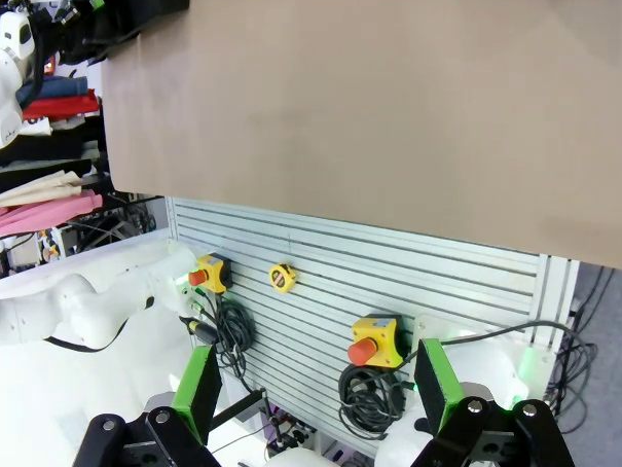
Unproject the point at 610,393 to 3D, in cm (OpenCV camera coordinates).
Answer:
(112.7, 58.9, 98.2)

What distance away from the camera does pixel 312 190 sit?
19.95 inches

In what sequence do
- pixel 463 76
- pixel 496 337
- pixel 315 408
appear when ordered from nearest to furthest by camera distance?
1. pixel 463 76
2. pixel 496 337
3. pixel 315 408

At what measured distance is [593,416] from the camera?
3.402 ft

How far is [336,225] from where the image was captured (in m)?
0.671

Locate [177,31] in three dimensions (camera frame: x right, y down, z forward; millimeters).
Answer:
(-258, -393, 620)

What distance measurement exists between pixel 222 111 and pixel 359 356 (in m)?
0.459

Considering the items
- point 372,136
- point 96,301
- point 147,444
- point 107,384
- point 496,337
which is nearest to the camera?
point 147,444

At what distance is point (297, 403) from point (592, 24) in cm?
97.7

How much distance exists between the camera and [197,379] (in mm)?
127

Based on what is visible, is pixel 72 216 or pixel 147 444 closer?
pixel 147 444

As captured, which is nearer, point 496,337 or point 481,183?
point 481,183

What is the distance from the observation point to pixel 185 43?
2.007ft

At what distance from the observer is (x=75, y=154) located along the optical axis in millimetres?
1587

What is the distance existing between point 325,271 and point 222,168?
27.3 centimetres

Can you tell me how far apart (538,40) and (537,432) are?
337 millimetres

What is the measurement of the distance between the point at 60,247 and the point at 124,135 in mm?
2170

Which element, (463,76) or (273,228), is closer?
(463,76)

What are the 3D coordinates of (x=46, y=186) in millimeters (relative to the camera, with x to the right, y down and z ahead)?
(-1306, -241, 1519)

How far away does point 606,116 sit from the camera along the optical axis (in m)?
0.249

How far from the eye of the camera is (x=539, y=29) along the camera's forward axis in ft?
0.873

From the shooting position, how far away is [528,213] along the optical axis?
1.067 feet

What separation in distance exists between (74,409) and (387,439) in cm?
180.2
